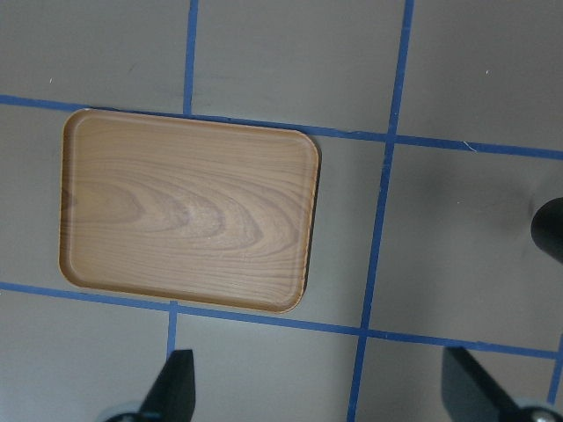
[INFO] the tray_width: 22.3 cm
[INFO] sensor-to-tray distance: 50.5 cm
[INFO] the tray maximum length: 31.3 cm
